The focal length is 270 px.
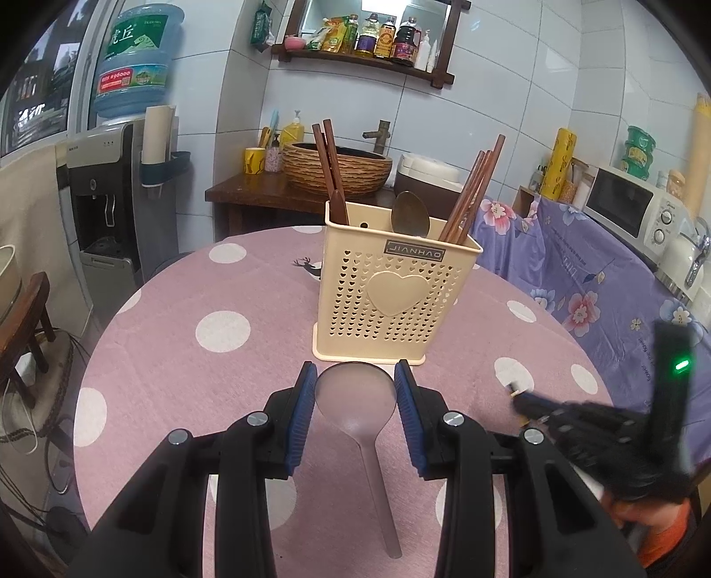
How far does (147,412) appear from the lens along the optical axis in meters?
0.182

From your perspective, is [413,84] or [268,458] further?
[413,84]

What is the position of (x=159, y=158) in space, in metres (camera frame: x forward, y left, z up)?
(0.519, 0.530, 0.378)

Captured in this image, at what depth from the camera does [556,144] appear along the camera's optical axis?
32.24 inches

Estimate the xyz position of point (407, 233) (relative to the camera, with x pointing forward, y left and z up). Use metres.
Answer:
(0.256, -0.050, 0.063)

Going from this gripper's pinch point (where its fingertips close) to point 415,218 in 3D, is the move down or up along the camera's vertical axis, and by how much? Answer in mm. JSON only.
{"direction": "up", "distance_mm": 111}

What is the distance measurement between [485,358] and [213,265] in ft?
1.431

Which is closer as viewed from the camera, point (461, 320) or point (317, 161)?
point (461, 320)

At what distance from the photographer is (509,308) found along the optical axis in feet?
1.532

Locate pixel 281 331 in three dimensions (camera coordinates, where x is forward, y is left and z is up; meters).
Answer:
(0.314, 0.089, -0.039)

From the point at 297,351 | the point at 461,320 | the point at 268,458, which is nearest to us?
the point at 268,458

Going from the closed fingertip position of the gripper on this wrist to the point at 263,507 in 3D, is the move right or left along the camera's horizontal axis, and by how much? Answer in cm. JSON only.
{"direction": "left", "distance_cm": 2.3}

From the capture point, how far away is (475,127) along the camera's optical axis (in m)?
0.978

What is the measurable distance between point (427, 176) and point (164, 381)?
746 mm

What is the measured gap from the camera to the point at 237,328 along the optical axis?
30.2 centimetres

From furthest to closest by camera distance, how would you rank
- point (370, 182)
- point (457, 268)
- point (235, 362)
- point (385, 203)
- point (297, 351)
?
point (385, 203) → point (370, 182) → point (297, 351) → point (235, 362) → point (457, 268)

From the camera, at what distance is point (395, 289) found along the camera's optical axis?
0.790 ft

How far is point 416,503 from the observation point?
0.173 m

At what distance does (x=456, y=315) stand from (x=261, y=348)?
0.965 ft

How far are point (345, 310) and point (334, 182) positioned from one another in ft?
0.396

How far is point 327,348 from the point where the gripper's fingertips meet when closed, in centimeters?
15.9

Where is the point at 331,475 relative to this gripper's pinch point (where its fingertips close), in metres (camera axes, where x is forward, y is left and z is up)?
(0.056, 0.020, -0.109)

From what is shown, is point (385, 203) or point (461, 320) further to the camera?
point (385, 203)

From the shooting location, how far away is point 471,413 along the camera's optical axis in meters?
0.260

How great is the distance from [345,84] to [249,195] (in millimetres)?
673

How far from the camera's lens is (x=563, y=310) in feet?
2.437

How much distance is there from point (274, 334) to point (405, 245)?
185 millimetres
